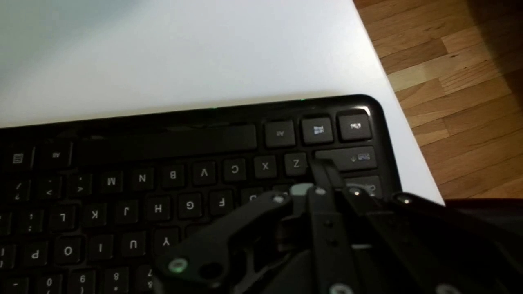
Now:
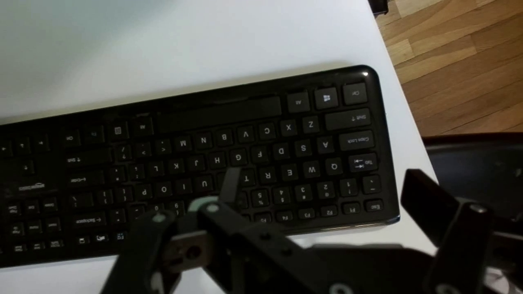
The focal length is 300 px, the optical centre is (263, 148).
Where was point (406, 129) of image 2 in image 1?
[421, 180]
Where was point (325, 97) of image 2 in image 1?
[316, 129]
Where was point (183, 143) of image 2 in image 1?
[111, 181]
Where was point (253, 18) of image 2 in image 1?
[228, 35]
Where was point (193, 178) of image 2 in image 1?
[117, 234]
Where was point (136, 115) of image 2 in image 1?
[51, 139]
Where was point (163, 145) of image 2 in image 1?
[81, 182]
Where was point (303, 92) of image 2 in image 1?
[287, 121]
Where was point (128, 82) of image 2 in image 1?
[53, 99]
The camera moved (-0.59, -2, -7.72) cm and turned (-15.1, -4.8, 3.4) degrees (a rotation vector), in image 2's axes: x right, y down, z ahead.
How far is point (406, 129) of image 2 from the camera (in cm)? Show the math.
Match in image 1: (421, 180)
Lens distortion: small
Without the rotation = (421, 180) rotated by (15.1, 4.8, -3.4) degrees = (456, 89)
Disparity in x = 456 - 406 = 50 px
Pixels from centre = 456 - 263 = 193 px
Depth = (focal length * move right - pixels from centre * move ahead) / disparity = (300 * (-0.59) - 193 * (-7.72)) / 50 = (-177 - (-1489.96)) / 50 = 1312.96 / 50 = 26.3 cm
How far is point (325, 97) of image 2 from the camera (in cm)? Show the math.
Match in image 1: (316, 129)
Lens distortion: small
Without the rotation = (316, 129) rotated by (15.1, 4.8, -3.4) degrees = (342, 41)
Disparity in y = 41 - 97 = -56 px
Pixels from centre = 41 - 148 = -107 px
Depth = (focal length * move down - pixels from centre * move ahead) / disparity = (300 * (-2) - (-107) * (-7.72)) / (-56) = (-600 - 826.04) / (-56) = -1426.04 / (-56) = 25.5 cm
